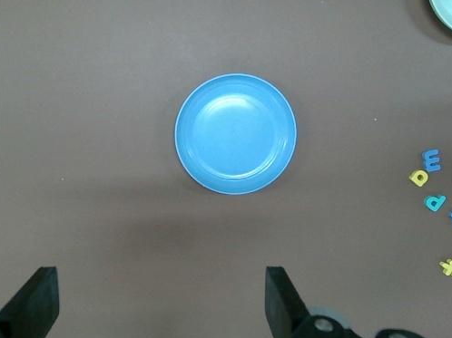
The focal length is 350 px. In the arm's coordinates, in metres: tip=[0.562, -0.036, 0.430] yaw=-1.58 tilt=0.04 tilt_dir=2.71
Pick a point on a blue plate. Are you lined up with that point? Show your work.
Blue plate: at (235, 132)
Spot straight below the gripper: (183, 147)
Error right in the picture ~ 0.086 m
Error up in the picture ~ 0.021 m
Picture right, in the arm's axes = (cos(yaw), sin(yaw)) = (cos(-1.58), sin(-1.58)) = (-0.009, -1.000)
Picture up, in the arm's axes = (-sin(yaw), cos(yaw)) = (1.000, -0.009)
Move = error right * picture right + error up * picture up = 0.086 * (-0.009, -1.000) + 0.021 * (1.000, -0.009) = (0.020, -0.086) m
Target = tip + move = (0.562, -0.036) + (0.020, -0.086) = (0.582, -0.122) m
Length of the move = sqrt(0.020**2 + (-0.086)**2) = 0.088 m
Lined up (within 0.02 m)? 0.088 >= 0.02, so no
